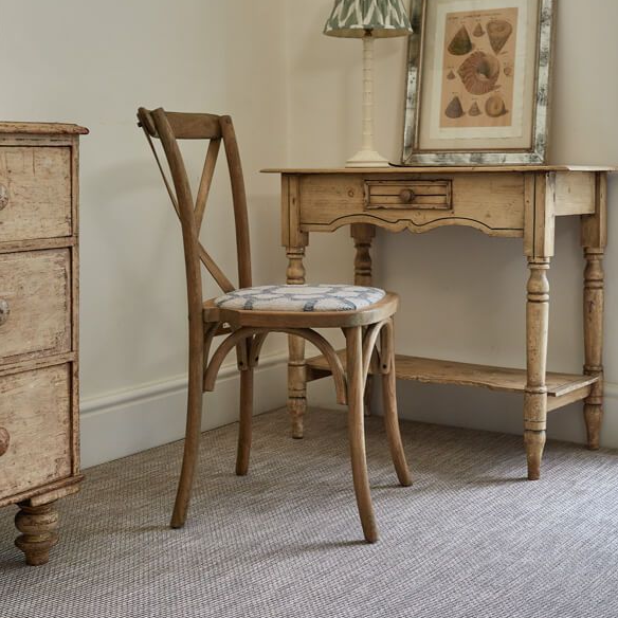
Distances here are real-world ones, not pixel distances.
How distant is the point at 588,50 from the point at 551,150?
0.97ft

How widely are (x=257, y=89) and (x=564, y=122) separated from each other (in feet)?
3.31

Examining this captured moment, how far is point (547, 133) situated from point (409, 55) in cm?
53

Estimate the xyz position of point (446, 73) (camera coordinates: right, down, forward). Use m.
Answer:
(0.41, -0.71, 3.29)

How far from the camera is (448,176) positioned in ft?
9.37

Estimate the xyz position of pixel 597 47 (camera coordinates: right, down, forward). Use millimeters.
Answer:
(814, -739, 3074)

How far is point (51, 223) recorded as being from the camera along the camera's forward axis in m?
2.16

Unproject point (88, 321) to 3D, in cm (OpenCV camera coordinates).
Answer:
(-60, 3, 298)

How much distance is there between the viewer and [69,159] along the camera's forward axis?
2.19 meters

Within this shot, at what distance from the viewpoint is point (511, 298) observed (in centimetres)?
327

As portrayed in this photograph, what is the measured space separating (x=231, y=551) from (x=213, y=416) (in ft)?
3.78

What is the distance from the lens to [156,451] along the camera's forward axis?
3.14m

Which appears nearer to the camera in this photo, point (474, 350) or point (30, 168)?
point (30, 168)

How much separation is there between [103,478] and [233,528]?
56cm

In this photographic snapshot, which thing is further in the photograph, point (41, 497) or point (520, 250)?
point (520, 250)

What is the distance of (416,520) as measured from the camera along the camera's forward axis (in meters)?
2.48

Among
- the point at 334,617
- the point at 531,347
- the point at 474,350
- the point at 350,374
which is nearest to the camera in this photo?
the point at 334,617

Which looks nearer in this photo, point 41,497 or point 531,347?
point 41,497

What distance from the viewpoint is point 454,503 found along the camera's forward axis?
2616 mm

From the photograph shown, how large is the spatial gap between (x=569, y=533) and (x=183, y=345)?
1.39 metres

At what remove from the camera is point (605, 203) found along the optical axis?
3060 millimetres

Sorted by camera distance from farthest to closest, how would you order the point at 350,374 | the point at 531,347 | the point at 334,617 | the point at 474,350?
the point at 474,350, the point at 531,347, the point at 350,374, the point at 334,617

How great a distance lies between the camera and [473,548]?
2298mm
